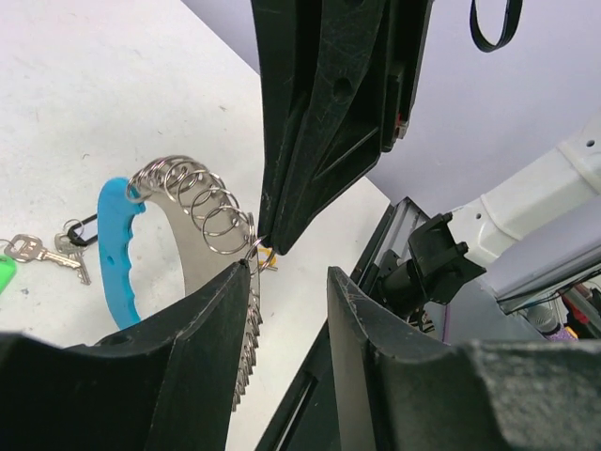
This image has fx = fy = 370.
1. Please give distance of the surface at (372,234) from the coil @ (201,202). [cm]
47.9
2. How far is the black tag @ (81,230) from me, looking through this camera? [cm]
32.9
3. What is the depth separation between the surface at (251,165) and the surface at (179,24), the farther of the two? [cm]
12.4
4. What's the depth of the surface at (372,234) in this frame? [cm]
62.1
